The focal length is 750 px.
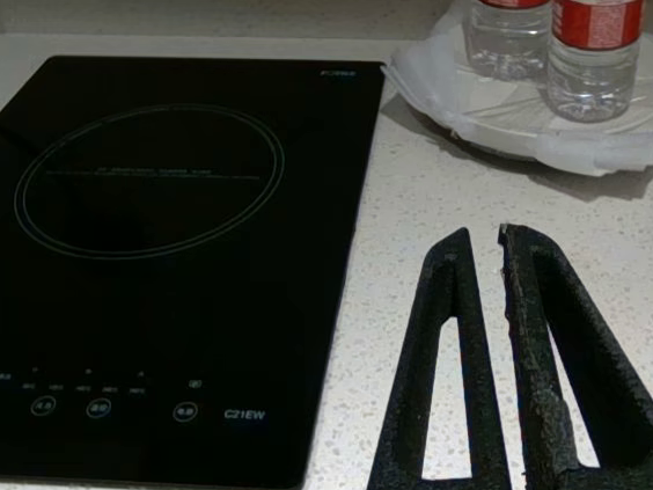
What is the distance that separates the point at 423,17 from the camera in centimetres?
69.2

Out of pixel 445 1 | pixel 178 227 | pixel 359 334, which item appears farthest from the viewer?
pixel 445 1

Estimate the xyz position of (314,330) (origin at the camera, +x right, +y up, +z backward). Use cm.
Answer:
(-0.6, -5.0, -44.0)

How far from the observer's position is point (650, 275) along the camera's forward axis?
450 mm

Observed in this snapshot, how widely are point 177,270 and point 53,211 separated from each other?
11.7 cm

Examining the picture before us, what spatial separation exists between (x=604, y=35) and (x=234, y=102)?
30.2cm

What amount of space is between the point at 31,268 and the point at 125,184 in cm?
9.3

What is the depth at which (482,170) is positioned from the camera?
547mm

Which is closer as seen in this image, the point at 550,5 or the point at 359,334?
the point at 359,334

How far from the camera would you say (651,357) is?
403 millimetres

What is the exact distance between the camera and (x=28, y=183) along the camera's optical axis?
0.58m

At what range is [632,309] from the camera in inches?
16.93

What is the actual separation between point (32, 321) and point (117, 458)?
0.398ft

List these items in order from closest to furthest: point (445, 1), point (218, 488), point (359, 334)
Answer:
1. point (218, 488)
2. point (359, 334)
3. point (445, 1)

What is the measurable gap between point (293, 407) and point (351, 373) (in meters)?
0.04

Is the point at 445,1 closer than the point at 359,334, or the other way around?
the point at 359,334

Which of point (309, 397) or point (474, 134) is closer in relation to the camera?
point (309, 397)

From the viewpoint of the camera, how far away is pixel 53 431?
406mm

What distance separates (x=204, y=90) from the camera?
65.6cm

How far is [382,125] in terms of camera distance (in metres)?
0.60

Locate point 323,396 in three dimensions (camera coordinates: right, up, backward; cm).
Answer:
(-0.1, -8.2, -40.8)

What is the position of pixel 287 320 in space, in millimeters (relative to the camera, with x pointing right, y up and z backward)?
(-21, -45, -449)

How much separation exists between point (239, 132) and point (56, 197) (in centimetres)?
14.0
